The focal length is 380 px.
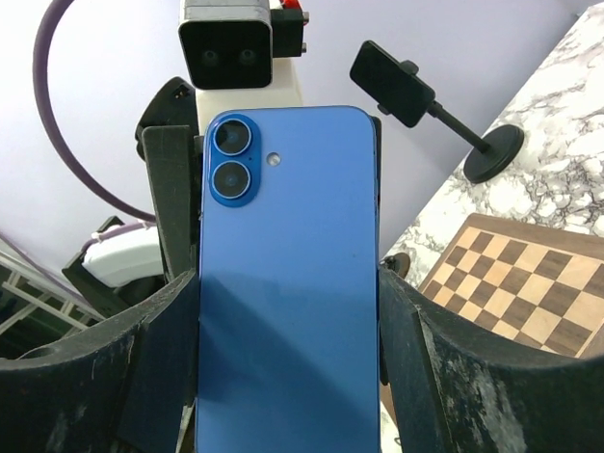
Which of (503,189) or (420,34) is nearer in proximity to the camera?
(503,189)

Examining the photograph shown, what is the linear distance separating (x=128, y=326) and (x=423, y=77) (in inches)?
30.29

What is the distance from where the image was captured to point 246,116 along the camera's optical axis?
0.14 meters

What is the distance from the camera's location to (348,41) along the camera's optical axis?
0.72 m

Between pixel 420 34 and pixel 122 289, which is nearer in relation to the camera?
pixel 122 289

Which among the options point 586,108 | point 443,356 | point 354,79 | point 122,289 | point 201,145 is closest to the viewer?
point 443,356

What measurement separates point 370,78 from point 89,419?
2.043 ft

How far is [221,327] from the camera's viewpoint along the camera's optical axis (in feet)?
0.43

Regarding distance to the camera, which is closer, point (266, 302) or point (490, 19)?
point (266, 302)

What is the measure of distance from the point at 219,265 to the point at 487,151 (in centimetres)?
62.2

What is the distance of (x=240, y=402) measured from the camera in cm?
12.7

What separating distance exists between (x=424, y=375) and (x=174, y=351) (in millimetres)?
71

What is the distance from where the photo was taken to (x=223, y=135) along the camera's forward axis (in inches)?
5.39

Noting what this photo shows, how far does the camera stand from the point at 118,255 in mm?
413

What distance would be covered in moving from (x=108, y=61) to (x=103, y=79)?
3.4 cm

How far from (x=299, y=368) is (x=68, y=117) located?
2.565 feet

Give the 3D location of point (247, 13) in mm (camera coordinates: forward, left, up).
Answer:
(165, 24, 94)

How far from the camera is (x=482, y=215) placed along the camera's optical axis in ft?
1.75

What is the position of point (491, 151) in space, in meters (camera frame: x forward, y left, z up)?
(0.625, -0.317, 0.125)

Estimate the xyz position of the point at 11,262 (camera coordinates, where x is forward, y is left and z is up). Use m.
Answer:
(0.799, 0.617, -0.077)

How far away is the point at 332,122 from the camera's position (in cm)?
13.8

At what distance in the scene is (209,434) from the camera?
0.419 ft

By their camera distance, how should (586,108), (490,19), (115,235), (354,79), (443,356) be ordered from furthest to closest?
(490,19) → (354,79) → (586,108) → (115,235) → (443,356)
